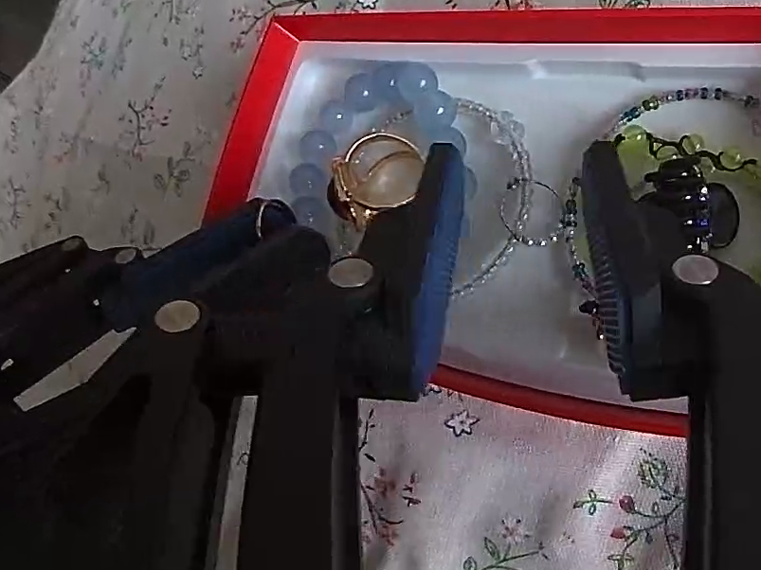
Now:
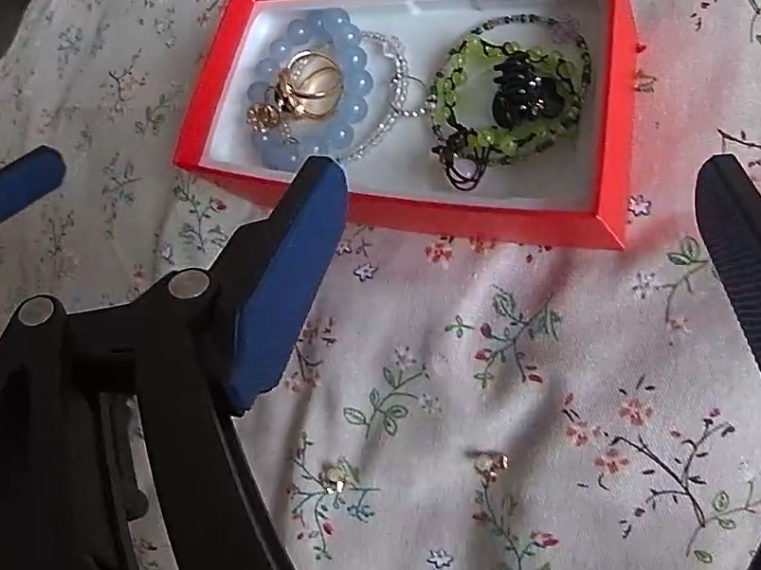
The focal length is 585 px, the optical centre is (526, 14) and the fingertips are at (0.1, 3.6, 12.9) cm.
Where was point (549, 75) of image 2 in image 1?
[756, 192]
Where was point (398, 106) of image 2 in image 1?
[518, 228]
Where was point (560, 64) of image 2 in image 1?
out of view
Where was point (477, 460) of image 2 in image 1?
out of view
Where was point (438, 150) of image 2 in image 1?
[586, 306]
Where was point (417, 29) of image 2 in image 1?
[541, 103]
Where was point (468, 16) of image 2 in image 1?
[622, 87]
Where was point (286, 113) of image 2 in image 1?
[345, 222]
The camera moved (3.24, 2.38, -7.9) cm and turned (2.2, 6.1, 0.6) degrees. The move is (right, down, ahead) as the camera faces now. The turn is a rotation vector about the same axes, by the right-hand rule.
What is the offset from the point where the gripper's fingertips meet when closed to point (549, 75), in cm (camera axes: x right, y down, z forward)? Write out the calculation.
In image 1: (756, 192)
Lens distortion: too large to triangulate
Depth by eye ≈ 20.2 cm
Right of the camera = (x − centre x) × depth / focal length = (549 − 526) × 20.2 / 585 = 0.8 cm
Down from the camera = (y − centre y) × depth / focal length = (75 − 14) × 20.2 / 585 = 2.1 cm
From the fingertips = (right, down, depth) − fingertips = (0.8, 2.1, 20.2) − (0.1, 3.6, 12.9) = (0.7, -1.5, 7.3) cm
Between the fingers? no
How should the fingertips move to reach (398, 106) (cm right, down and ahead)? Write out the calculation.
In image 1: (518, 228)
Lens distortion: small
Corrected for the turn = (518, 228) rotated by (-2.2, -6.1, -0.6) degrees = (457, 256)
Shift in y = 256 − 106 = 150 px
Pixels from centre = 256 − 14 = 242 px
Depth = (focal length × move down − pixels from centre × move ahead) / shift = (585 × 2.38 − 242 × (-7.9)) / 150 = (1392.3 − (-1911.8)) / 150 = 3304.1 / 150 = 22.0 cm
Right of the camera ≈ -4.9 cm
Down from the camera ≈ 3.6 cm
From the fingertips = (right, down, depth) − fingertips = (-4.9, 3.6, 22.0) − (0.1, 3.6, 12.9) = (-5.0, 0.0, 9.1) cm
Between the fingers? no
